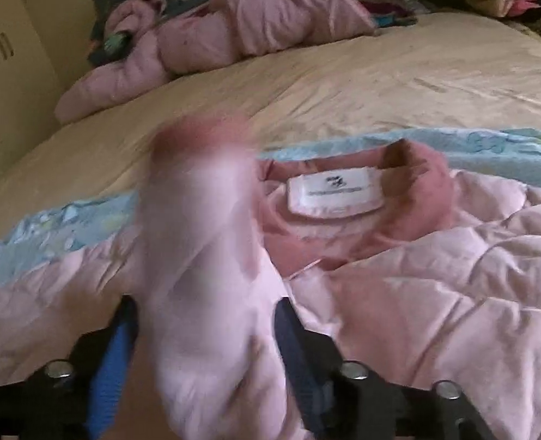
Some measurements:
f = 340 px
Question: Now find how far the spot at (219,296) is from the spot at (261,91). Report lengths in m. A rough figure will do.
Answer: 0.71 m

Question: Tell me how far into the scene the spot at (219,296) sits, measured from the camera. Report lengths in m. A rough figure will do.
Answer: 0.12 m

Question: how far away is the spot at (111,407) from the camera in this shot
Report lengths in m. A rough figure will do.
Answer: 0.07 m

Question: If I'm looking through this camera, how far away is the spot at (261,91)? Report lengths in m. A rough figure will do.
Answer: 0.75 m

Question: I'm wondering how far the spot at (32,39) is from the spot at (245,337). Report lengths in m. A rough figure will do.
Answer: 2.89 m

